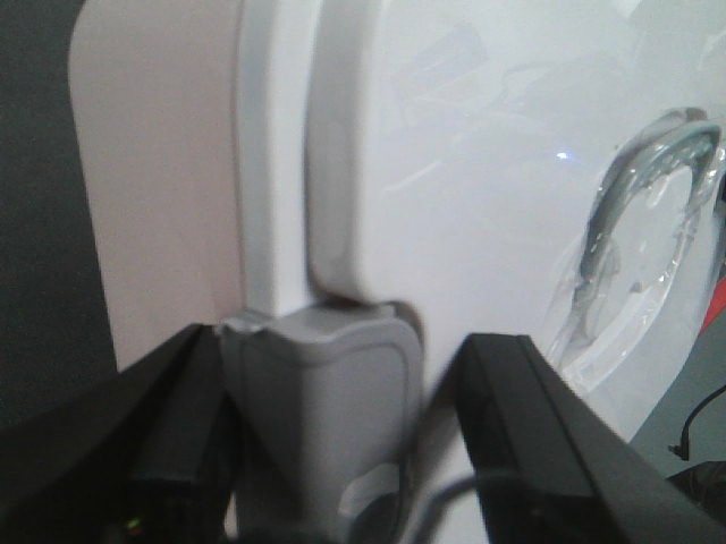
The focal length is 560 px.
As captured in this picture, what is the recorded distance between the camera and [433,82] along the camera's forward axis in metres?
0.098

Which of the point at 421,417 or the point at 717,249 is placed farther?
the point at 717,249

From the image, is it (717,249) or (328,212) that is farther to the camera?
(717,249)

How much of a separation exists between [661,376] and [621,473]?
0.308 meters

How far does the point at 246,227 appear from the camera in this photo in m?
0.088

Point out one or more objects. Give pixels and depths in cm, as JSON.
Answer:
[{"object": "glossy lid", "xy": [475, 169], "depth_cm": 11.4}, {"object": "grey latch", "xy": [323, 421], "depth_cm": 9.0}]

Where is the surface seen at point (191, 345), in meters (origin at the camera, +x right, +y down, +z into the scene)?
(-0.027, 0.017, 0.097)

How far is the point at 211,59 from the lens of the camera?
0.267ft

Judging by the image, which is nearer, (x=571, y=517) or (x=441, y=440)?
(x=571, y=517)

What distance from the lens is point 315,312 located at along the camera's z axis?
96 millimetres

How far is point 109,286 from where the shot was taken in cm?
12.6

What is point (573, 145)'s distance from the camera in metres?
0.153

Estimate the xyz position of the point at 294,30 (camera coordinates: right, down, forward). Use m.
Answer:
(-0.008, -0.030, 0.077)

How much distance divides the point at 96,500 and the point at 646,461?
0.070m

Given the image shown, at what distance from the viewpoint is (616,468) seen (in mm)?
73

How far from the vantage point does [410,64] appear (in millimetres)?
89

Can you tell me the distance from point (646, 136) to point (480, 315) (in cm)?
8.2
